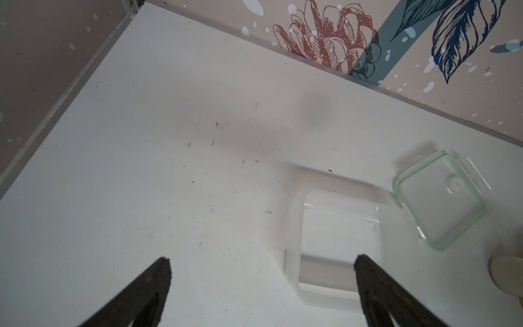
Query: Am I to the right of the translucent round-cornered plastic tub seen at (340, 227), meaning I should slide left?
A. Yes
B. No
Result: B
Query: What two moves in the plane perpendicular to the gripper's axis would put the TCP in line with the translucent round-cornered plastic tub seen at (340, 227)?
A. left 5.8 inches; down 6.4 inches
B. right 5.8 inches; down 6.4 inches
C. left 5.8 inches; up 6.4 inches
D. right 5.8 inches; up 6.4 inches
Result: B
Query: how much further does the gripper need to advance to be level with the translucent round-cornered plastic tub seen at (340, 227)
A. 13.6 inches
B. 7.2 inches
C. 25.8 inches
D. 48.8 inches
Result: B
